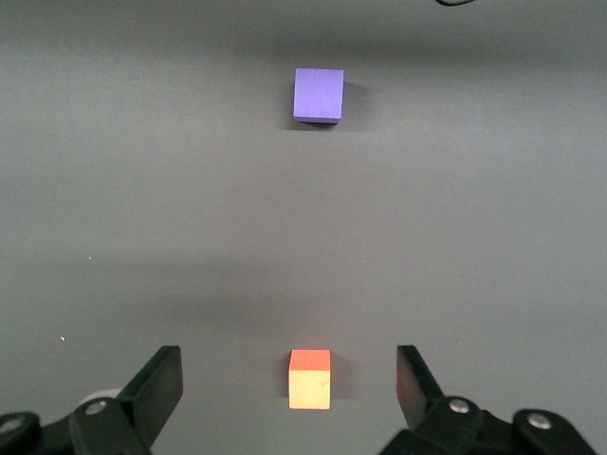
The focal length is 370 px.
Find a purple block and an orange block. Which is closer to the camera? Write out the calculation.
Purple block: pixel (319, 87), depth: about 47.2 cm
Orange block: pixel (310, 364), depth: about 55.4 cm
Depths: 47.2 < 55.4
Answer: purple block
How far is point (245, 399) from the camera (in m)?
0.613
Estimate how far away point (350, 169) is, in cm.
54.1
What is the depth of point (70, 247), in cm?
57.9
